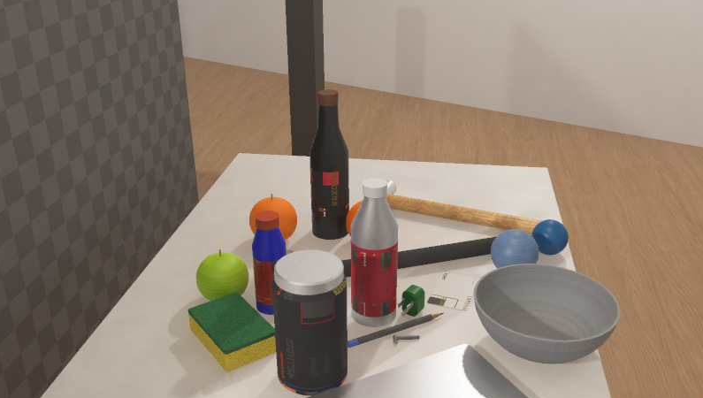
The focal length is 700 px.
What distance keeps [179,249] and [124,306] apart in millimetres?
161

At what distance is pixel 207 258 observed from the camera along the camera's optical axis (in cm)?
93.3

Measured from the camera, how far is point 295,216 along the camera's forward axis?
42.83 inches

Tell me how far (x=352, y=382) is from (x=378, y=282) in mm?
137

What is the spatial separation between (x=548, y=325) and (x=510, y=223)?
0.26 m

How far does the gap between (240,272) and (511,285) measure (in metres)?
0.35

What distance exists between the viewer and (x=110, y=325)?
90.1 cm

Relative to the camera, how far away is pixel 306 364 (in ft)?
2.47

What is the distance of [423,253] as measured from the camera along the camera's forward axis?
1.02 m

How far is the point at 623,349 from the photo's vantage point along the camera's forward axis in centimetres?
207.3

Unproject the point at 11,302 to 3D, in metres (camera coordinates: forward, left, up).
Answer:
(0.884, 0.429, -0.130)

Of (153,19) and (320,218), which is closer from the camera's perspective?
(320,218)

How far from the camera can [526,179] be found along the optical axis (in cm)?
131.9

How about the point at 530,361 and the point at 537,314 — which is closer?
the point at 530,361

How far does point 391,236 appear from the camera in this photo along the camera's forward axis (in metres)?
0.85

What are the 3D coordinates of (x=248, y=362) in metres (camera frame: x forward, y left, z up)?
(0.824, 0.122, -0.192)
